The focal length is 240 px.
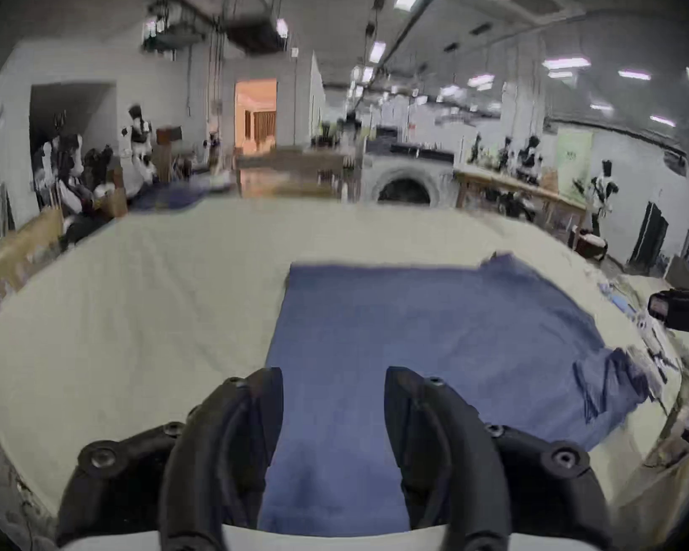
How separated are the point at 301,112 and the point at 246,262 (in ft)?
19.89

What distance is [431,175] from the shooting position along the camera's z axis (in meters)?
1.33

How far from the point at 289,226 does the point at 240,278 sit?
0.962 ft

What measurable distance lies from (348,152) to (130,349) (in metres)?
1.48

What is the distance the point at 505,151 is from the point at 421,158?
4.63 metres

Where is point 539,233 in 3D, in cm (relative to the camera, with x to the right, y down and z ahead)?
(98.4, -19.7, 93.4)

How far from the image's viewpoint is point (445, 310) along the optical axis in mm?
386

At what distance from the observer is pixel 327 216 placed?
784 mm

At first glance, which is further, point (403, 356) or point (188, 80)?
point (188, 80)

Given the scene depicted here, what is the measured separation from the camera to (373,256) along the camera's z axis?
0.56 metres

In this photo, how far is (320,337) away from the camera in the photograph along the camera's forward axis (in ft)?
1.07

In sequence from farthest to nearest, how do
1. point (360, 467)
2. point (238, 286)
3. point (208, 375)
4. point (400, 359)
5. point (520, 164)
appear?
point (520, 164), point (238, 286), point (400, 359), point (208, 375), point (360, 467)

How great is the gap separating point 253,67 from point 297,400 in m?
6.87

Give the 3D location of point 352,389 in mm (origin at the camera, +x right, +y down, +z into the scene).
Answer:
(11, 134, 262)

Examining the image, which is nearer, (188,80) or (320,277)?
(320,277)

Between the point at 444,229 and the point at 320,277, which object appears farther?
the point at 444,229

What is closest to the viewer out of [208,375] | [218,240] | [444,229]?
[208,375]

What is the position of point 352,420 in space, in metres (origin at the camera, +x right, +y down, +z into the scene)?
(0.010, 0.155, 0.227)

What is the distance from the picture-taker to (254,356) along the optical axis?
0.28 meters

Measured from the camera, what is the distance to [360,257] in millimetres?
541

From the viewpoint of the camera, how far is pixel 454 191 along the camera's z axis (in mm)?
1443

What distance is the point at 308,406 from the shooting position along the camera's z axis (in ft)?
0.78

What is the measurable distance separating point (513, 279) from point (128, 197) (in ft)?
13.15
